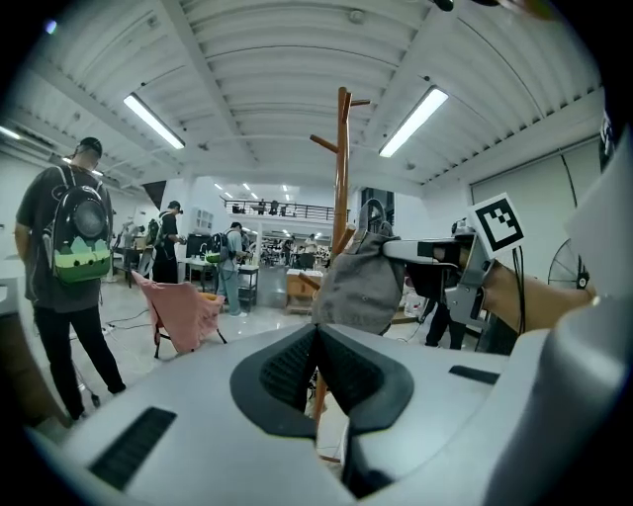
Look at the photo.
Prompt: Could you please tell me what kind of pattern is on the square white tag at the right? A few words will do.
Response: Black-and-white blocky marker pattern

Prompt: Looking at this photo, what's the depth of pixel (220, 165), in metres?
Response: 2.84

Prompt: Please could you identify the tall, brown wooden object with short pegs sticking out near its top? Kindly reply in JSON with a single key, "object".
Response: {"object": "coat rack"}

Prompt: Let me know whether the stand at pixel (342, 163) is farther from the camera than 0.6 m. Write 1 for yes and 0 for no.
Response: 0

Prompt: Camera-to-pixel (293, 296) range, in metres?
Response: 3.02

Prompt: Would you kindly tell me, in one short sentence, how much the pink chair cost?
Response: The photo doesn't show how much the pink chair cost.

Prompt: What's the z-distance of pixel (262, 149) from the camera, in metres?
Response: 2.55

